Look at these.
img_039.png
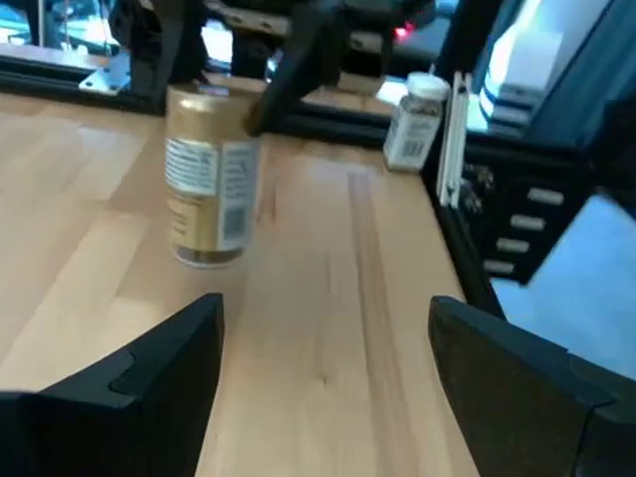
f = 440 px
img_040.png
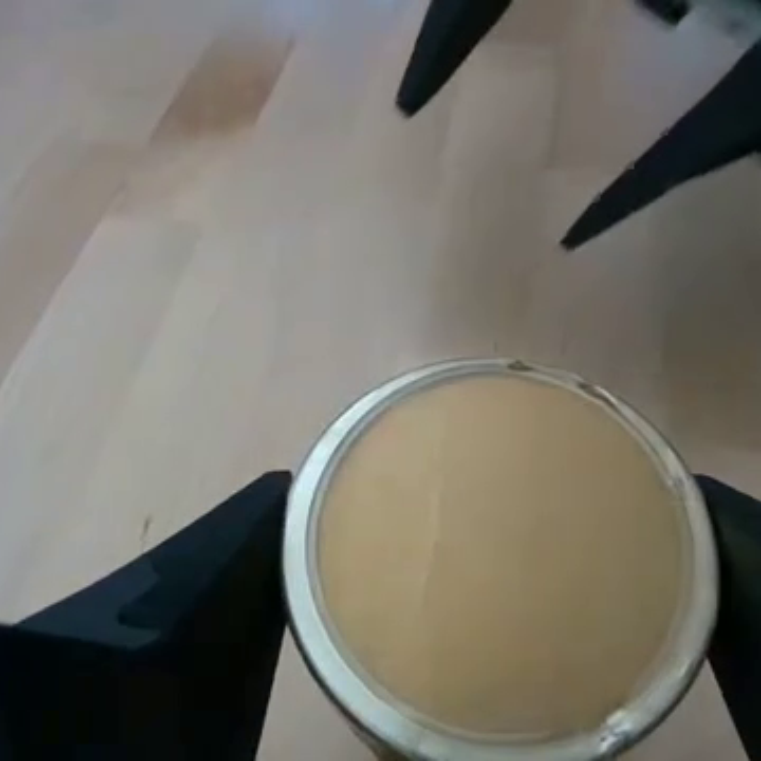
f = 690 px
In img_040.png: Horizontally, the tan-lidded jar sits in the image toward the right.
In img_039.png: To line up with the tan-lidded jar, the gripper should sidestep left.
